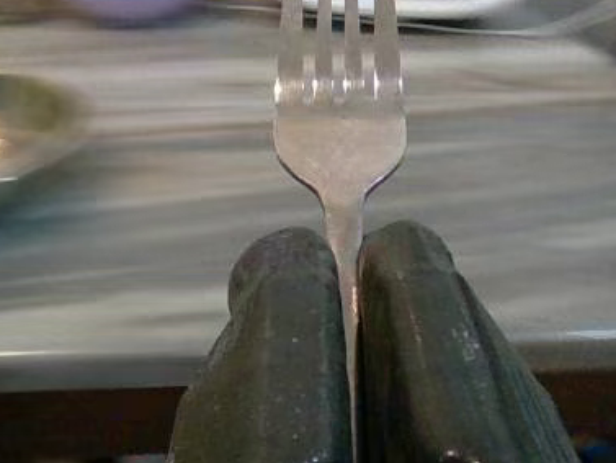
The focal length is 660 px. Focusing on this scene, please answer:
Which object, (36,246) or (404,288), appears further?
(36,246)

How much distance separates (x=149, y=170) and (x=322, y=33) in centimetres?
20.7

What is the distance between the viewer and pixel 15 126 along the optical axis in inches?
13.41

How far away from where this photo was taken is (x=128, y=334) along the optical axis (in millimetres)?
230

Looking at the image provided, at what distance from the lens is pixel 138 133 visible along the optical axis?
36.9 centimetres

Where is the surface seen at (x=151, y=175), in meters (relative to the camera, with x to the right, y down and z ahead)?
(-0.077, -0.028, 0.328)

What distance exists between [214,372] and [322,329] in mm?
12

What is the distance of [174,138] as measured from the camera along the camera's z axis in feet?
1.201

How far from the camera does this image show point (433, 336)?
6.7 cm

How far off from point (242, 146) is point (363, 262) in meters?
0.279

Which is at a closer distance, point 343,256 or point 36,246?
point 343,256

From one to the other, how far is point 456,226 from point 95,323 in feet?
0.517

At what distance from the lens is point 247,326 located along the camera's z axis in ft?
0.229

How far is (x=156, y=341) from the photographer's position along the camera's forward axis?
0.229 meters

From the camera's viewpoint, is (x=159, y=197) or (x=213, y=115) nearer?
(x=159, y=197)

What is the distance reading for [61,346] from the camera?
0.226 m

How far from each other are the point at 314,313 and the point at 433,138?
0.324 metres

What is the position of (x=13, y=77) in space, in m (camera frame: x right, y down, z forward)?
(-0.157, -0.082, 0.352)

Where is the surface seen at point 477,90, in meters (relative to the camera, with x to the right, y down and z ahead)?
(0.115, -0.095, 0.451)

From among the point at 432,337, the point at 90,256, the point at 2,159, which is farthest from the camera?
the point at 2,159

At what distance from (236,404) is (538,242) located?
0.819 feet

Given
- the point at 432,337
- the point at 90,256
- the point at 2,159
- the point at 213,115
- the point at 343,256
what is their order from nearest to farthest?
1. the point at 432,337
2. the point at 343,256
3. the point at 90,256
4. the point at 2,159
5. the point at 213,115

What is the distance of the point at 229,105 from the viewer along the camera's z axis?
41.3 centimetres
